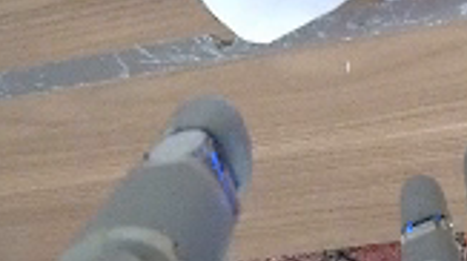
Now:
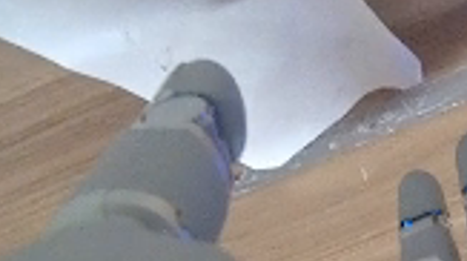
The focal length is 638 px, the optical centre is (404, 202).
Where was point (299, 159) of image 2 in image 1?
[288, 39]
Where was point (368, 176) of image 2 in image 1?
[351, 69]
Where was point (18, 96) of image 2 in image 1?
out of view
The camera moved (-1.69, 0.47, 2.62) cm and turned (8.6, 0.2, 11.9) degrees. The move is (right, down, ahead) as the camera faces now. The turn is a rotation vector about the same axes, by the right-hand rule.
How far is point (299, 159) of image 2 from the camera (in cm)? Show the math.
In image 1: (288, 39)
Lens distortion: small, but non-square pixels can throw off triangulation
Estimated depth ≈ 25.9 cm
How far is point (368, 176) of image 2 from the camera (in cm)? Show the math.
In image 1: (351, 69)
Lens distortion: small, but non-square pixels can throw off triangulation
Estimated depth ≈ 28.3 cm
